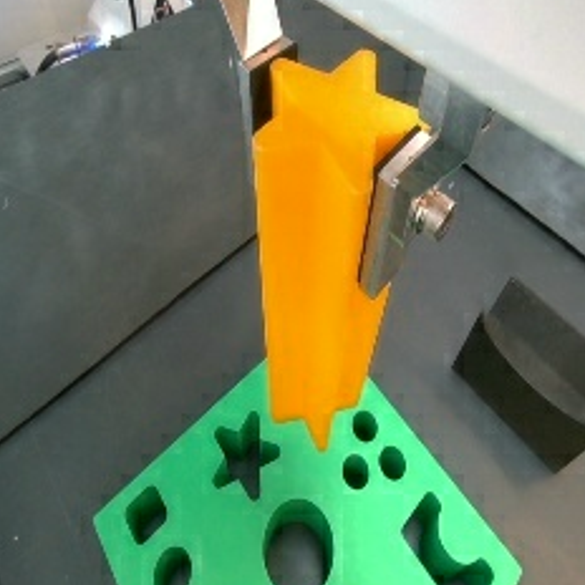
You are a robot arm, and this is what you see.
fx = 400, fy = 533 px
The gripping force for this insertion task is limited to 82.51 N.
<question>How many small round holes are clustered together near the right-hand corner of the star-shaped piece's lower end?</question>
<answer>There are three small round holes.</answer>
<question>How far away from the viewer does the green block at 228,520 sit? Use centimetres. Format: JSON</question>
<answer>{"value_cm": 29.8}</answer>
<question>Can you tell if pixel 36,147 is more than 60 centimeters away from the camera? Format: JSON</question>
<answer>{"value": false}</answer>
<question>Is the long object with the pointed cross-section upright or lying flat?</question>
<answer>Roughly upright</answer>
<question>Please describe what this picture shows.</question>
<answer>A gripper holds an orange star-shaped prism above a green board with variously shaped holes, with a black block lying nearby on a dark surface.</answer>
<question>Pixel 122,397 — depth? Use centimetres. Format: JSON</question>
<answer>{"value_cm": 39.7}</answer>
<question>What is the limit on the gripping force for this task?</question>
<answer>The gripping force is limited to 82.51 N.</answer>
<question>Between the green block at 228,520 and pixel 36,147, how far is it? Use centimetres. Format: JSON</question>
<answer>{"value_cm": 30.5}</answer>
